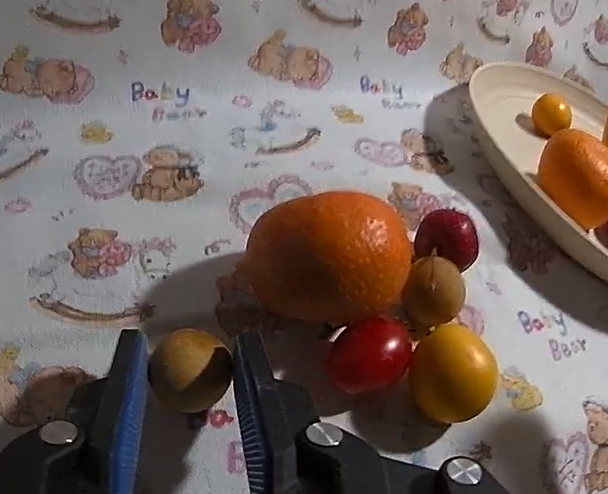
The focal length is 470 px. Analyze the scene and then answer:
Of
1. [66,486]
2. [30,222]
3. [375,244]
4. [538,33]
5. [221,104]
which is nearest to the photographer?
[66,486]

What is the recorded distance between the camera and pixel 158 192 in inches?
7.25

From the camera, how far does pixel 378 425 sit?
140 millimetres

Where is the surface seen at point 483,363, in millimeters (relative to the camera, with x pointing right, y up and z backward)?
(57, -35, -134)

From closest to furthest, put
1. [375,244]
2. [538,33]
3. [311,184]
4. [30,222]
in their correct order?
[375,244] → [30,222] → [311,184] → [538,33]

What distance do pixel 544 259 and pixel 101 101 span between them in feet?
0.759

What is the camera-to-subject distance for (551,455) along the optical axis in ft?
0.464

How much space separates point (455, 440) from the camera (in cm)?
14.1

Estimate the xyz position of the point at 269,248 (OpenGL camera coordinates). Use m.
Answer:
(-0.010, 0.000, -0.132)

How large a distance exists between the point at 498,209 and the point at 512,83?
130 mm

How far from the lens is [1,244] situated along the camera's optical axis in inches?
5.90

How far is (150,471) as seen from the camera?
0.378 ft

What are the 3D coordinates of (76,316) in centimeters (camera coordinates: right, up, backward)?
(-7.4, -2.4, -14.0)

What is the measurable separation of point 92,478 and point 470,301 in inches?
6.01

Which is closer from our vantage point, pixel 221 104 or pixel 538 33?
pixel 221 104

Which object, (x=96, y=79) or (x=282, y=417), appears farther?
(x=96, y=79)

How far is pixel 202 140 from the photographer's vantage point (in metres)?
0.213

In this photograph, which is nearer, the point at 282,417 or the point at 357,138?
the point at 282,417

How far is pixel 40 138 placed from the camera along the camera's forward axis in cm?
19.1

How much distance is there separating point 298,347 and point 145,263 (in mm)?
62

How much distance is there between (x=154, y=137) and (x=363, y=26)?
13.6 cm

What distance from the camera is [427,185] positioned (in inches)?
8.72

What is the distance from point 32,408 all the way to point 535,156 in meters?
0.280
